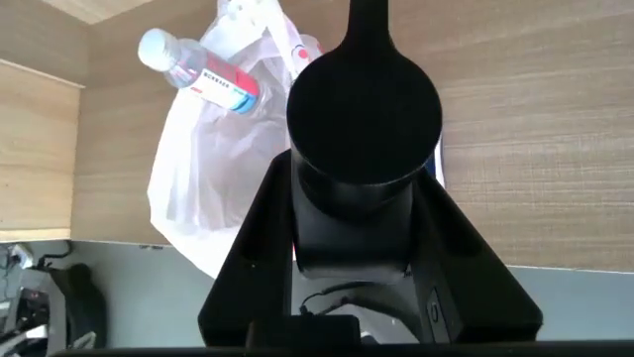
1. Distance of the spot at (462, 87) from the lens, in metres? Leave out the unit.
0.389
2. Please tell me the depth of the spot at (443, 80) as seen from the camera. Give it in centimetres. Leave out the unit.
39.9
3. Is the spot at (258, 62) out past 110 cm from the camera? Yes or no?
No
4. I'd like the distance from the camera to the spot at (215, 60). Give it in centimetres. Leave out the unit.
38.7
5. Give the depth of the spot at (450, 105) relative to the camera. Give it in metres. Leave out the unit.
0.394
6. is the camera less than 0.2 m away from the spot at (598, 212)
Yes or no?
No
